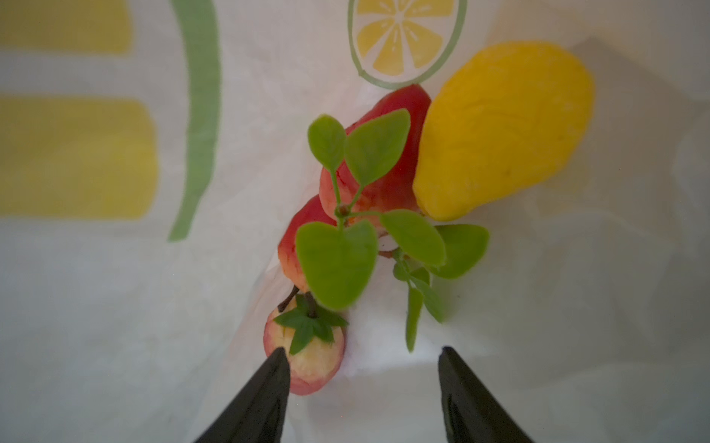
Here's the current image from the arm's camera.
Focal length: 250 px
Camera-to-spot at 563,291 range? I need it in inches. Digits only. 4
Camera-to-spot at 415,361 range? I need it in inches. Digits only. 5
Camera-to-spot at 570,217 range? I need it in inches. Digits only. 4
